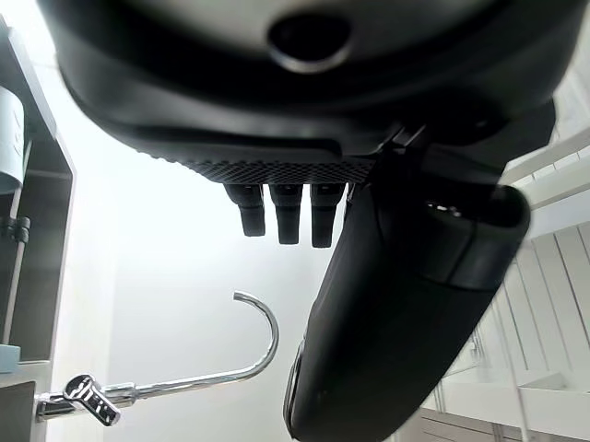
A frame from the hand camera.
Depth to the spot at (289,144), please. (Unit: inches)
Around 2.5 in

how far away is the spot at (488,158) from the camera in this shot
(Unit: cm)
Around 5.7 cm

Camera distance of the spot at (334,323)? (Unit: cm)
Around 7.0 cm

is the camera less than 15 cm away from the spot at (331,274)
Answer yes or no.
Yes

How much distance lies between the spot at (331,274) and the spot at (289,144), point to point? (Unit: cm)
Around 3.5 cm

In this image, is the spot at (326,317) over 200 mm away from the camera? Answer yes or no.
No

